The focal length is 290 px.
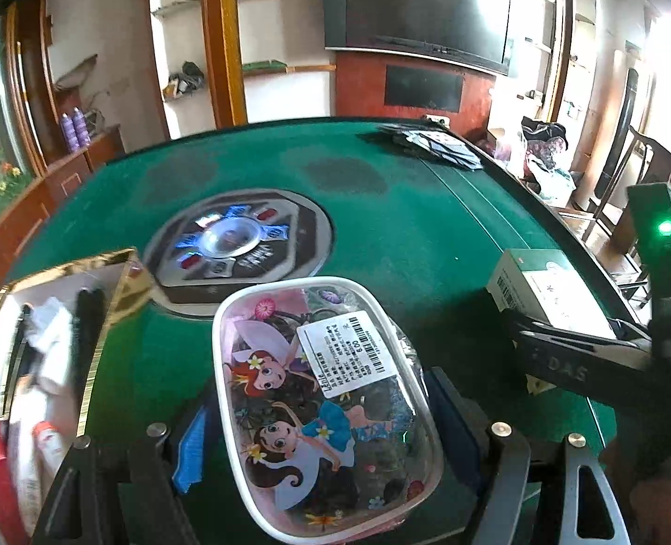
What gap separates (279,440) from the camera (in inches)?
2.93

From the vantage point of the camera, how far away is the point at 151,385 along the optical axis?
15.1cm

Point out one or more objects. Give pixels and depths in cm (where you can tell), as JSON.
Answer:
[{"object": "green table", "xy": [401, 222], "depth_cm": 28.1}, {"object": "gold-rimmed open box", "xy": [51, 334]}]

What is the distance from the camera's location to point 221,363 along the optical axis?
0.089m

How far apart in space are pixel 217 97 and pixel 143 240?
1.287 m

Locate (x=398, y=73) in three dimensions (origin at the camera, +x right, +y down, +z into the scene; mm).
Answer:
(357, -1126, 1304)

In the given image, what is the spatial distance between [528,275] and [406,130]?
1.287 ft

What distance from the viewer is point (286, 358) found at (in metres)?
0.095

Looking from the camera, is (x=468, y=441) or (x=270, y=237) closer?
(x=468, y=441)

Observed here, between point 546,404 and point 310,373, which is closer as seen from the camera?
point 310,373

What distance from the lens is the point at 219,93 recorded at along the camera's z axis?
1146mm

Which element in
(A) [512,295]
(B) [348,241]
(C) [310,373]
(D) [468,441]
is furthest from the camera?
(B) [348,241]

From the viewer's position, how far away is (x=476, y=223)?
28.7cm

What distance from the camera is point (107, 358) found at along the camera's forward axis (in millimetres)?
156

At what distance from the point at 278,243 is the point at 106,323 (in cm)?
15.8

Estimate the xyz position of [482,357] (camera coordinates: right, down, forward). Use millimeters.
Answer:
(101, 56, 172)

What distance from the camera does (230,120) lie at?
127.3cm

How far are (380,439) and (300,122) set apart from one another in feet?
2.000
